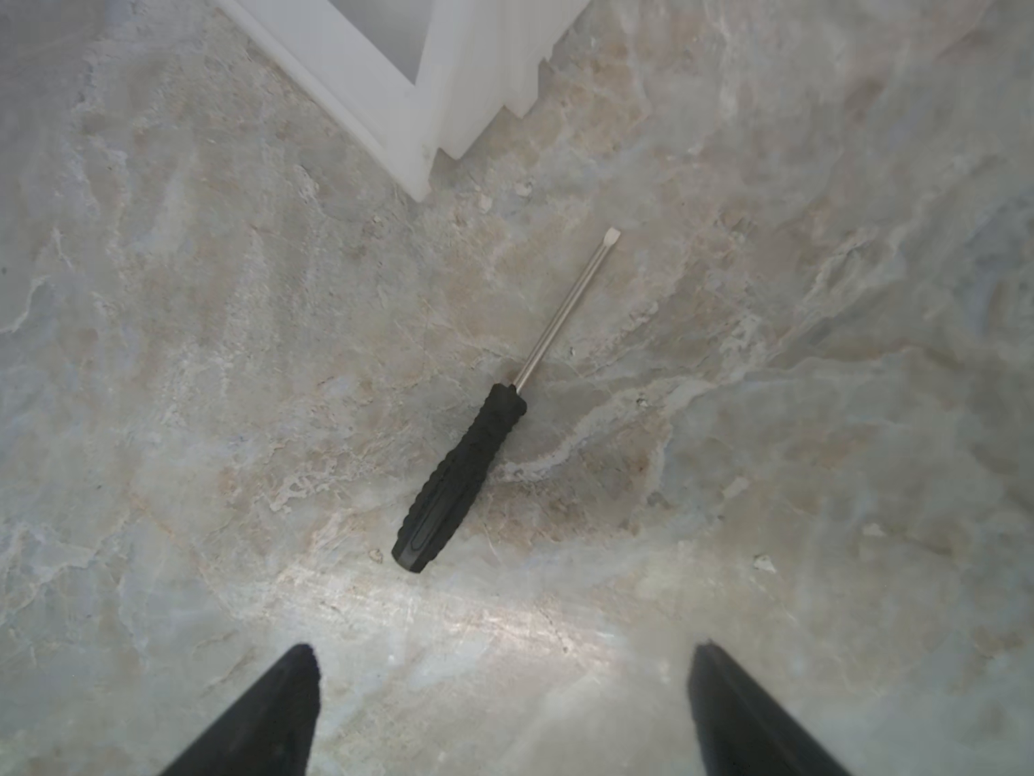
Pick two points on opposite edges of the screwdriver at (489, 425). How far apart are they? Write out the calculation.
Actual size ≈ 14.2 cm
Opposite edges: (403, 567), (610, 230)
Apparent size = √((610 − 403)² + (567 − 230)²) = 395 px
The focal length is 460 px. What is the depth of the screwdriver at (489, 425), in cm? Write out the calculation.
Depth = focal length × actual size ÷ apparent size = 460 × 14.2 ÷ 395 = 16.5 cm
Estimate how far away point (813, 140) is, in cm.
17.6
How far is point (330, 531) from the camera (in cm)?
18.8
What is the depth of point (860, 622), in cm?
17.5
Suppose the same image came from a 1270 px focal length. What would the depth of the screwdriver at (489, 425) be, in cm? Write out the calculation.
Depth = focal length × actual size ÷ apparent size = 1270 × 14.2 ÷ 395 = 45.7 cm
